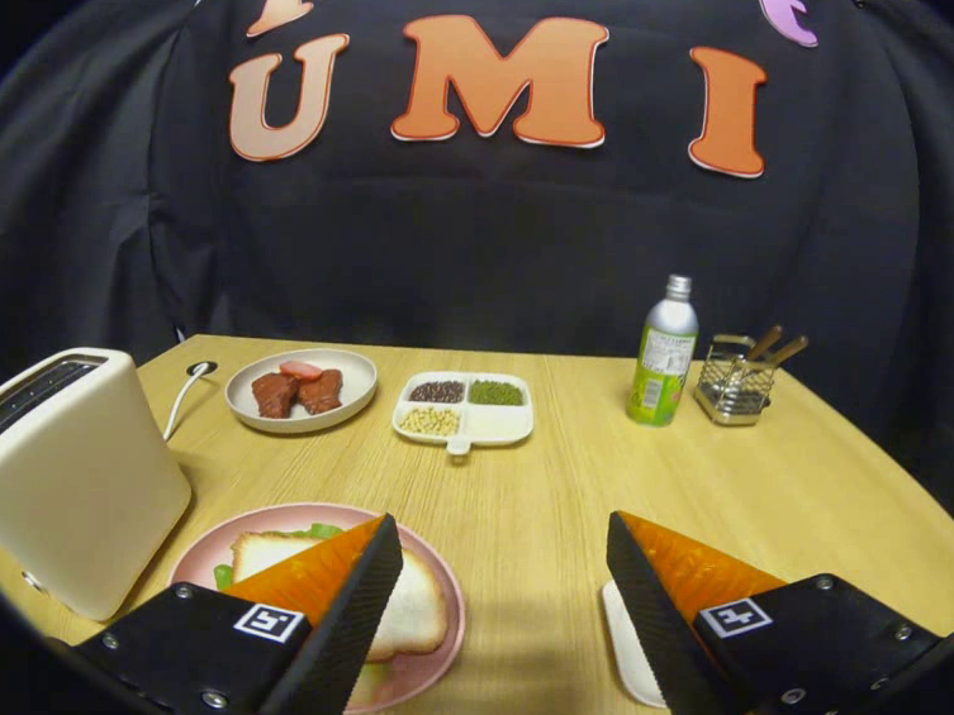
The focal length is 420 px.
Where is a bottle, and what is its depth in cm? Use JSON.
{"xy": [664, 354], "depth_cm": 45.1}
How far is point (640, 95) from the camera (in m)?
0.563
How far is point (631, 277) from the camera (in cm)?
72.1
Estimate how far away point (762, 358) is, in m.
0.459
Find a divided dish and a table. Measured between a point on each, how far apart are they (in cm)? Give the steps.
Divided dish: at (461, 405), depth ~ 49.8 cm
Table: at (570, 490), depth ~ 37.7 cm
Gap across the image ~ 14.0 cm
Depth gap = 49.8 - 37.7 = 12.1 cm
Straight-line distance = sqrt(gap across the image**2 + depth gap**2) = sqrt(14.0**2 + 12.1**2) = 18.5 cm
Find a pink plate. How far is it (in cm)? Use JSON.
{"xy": [445, 571], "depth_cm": 23.5}
